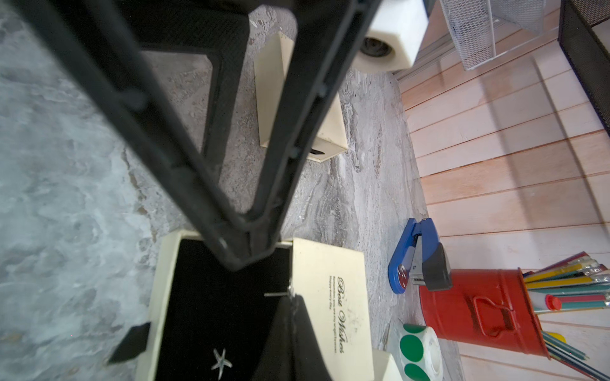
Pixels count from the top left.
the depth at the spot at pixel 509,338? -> Roughly 250 mm.
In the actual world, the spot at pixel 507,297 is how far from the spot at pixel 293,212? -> Roughly 291 mm.
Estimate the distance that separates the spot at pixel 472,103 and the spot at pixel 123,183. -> Roughly 650 mm.
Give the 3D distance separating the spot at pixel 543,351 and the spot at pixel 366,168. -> Roughly 270 mm.
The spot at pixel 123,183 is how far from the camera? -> Roughly 105 mm.
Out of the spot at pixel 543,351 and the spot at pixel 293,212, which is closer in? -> The spot at pixel 293,212.
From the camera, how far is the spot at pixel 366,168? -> Roughly 305 mm.
